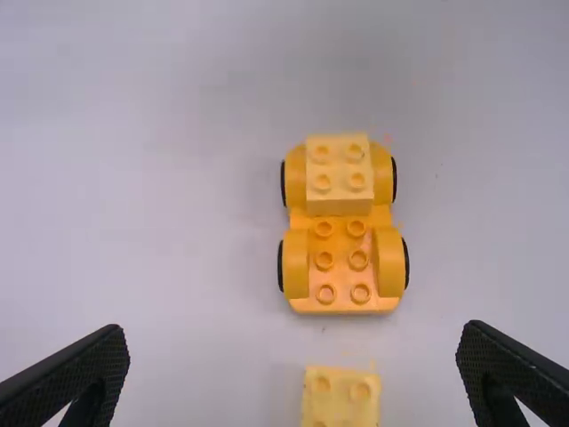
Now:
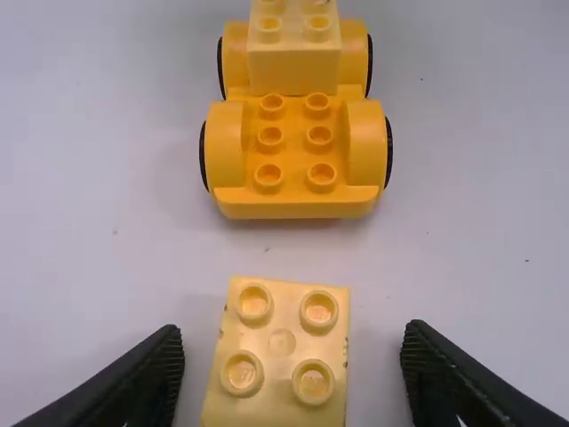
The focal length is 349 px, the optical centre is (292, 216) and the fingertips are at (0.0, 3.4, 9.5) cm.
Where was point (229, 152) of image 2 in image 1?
[300, 276]
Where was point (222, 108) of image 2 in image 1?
[293, 241]
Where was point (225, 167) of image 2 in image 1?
[297, 286]
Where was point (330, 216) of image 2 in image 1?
[366, 314]
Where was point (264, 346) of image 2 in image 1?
[330, 416]
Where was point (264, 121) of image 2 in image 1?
[319, 241]
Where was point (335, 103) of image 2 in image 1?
[369, 224]
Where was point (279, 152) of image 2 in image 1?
[331, 270]
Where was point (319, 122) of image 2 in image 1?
[358, 244]
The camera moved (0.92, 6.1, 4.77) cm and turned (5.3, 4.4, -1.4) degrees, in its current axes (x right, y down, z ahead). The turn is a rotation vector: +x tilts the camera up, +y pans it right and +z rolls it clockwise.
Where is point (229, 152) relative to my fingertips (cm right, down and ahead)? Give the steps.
Match in image 1: (300, 276)
Lens distortion: small
With the camera's turn undone = (300, 276) rotated by (-5.3, -4.4, 1.4) degrees = (271, 310)
Disparity in y = 310 - 152 = 158 px
Pixels from centre = 310 - 216 = 94 px
Depth = (focal length * move down - pixels from centre * move ahead) / disparity = (349 * 6.1 - 94 * 4.77) / 158 = (2128.9 - 448.38) / 158 = 1680.52 / 158 = 10.6 cm
Right of the camera = (x - centre x) * depth / focal length = (229 - 292) * 10.6 / 349 = -1.9 cm
Down from the camera = (y - centre y) * depth / focal length = (152 - 216) * 10.6 / 349 = -1.9 cm
Offset = (right, down, depth) - fingertips = (-1.9, -1.9, 10.6) - (0.0, 3.4, 9.5) = (-1.9, -5.3, 1.1) cm
Between the fingers? no
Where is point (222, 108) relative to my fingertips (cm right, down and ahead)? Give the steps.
Match in image 1: (293, 241)
Lens distortion: small
With the camera's turn undone = (293, 241) rotated by (-5.3, -4.4, 1.4) degrees = (265, 274)
Disparity in y = 274 - 108 = 166 px
Pixels from centre = 274 - 216 = 58 px
Depth = (focal length * move down - pixels from centre * move ahead) / disparity = (349 * 6.1 - 58 * 4.77) / 166 = (2128.9 - 276.66) / 166 = 1852.24 / 166 = 11.2 cm
Right of the camera = (x - centre x) * depth / focal length = (222 - 292) * 11.2 / 349 = -2.2 cm
Down from the camera = (y - centre y) * depth / focal length = (108 - 216) * 11.2 / 349 = -3.5 cm
Offset = (right, down, depth) - fingertips = (-2.2, -3.5, 11.2) - (0.0, 3.4, 9.5) = (-2.2, -6.9, 1.7) cm
Between the fingers? no
